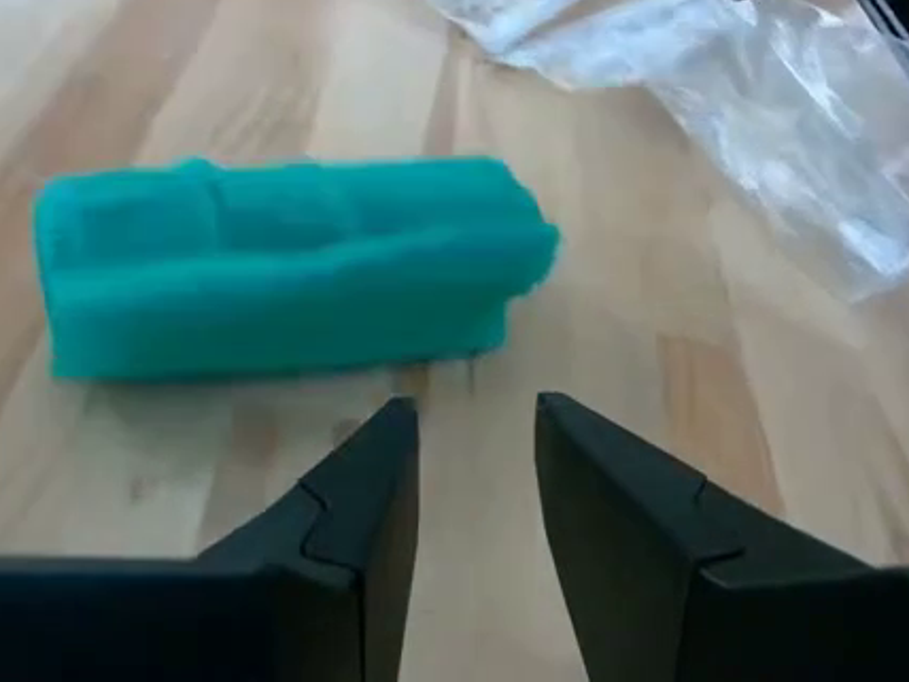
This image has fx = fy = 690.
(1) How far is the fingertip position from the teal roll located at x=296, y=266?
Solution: around 0.050m
